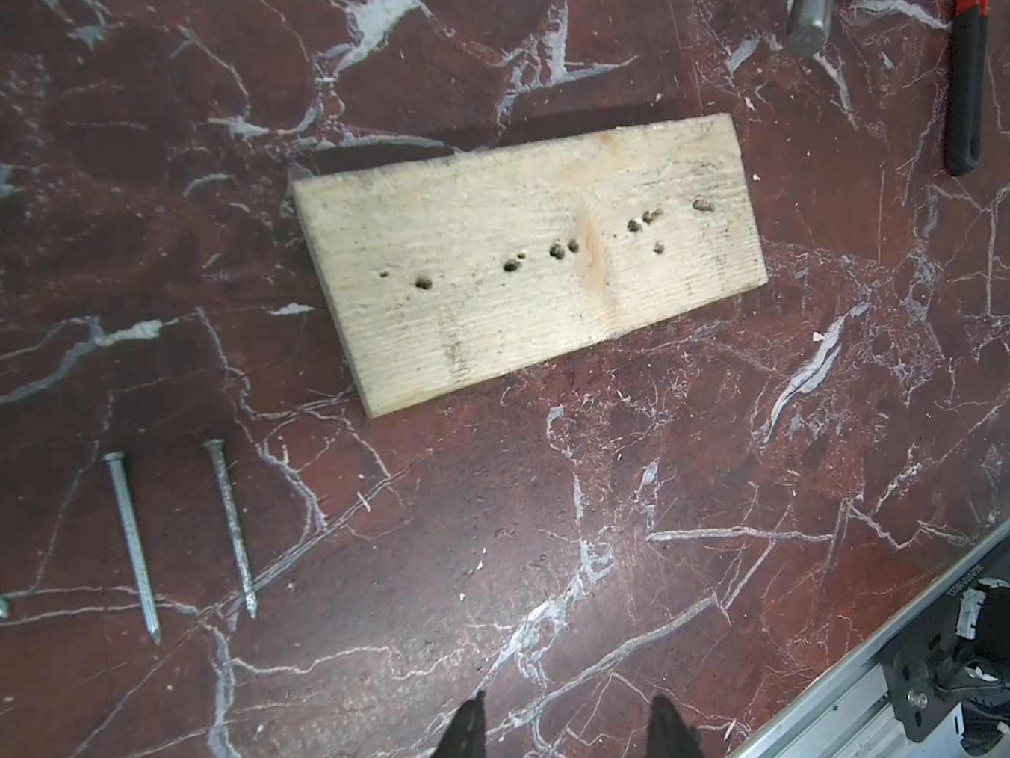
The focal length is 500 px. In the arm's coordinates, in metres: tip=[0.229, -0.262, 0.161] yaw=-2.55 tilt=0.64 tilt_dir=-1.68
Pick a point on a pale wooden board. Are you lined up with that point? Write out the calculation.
Pale wooden board: at (438, 219)
Where the gripper would land if lowered straight down: (424, 555)
Offset right in the image: about 0.000 m
Offset up in the image: about 0.127 m
Image right, in the arm's axes = (cos(yaw), sin(yaw)) = (cos(-2.55), sin(-2.55)) = (-0.830, -0.558)
Image up, in the arm's axes = (-sin(yaw), cos(yaw)) = (0.558, -0.830)
Move = offset right * image right + offset up * image up = 0.000 * (-0.830, -0.558) + 0.127 * (0.558, -0.830) = (0.071, -0.105) m
New position = tip + move = (0.229, -0.262) + (0.071, -0.105) = (0.300, -0.367) m
Distance to move = sqrt(0.071^2 + (-0.105)^2) = 0.127 m
Lined up (within 0.02 m)? 0.127 >= 0.02, so no
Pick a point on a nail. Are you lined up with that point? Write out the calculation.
Nail: at (114, 456)
Where the gripper would land if lowered straight down: (424, 555)
Offset right in the image: about -0.107 m
Offset up in the image: about 0.044 m
Image right, in the arm's axes = (cos(yaw), sin(yaw)) = (cos(-2.55), sin(-2.55)) = (-0.830, -0.558)
Image up, in the arm's axes = (-sin(yaw), cos(yaw)) = (0.558, -0.830)
Move = offset right * image right + offset up * image up = -0.107 * (-0.830, -0.558) + 0.044 * (0.558, -0.830) = (0.113, 0.023) m
New position = tip + move = (0.229, -0.262) + (0.113, 0.023) = (0.342, -0.239) m
Distance to move = sqrt(0.113^2 + 0.023^2) = 0.115 m
Lined up (within 0.02 m)? 0.115 >= 0.02, so no
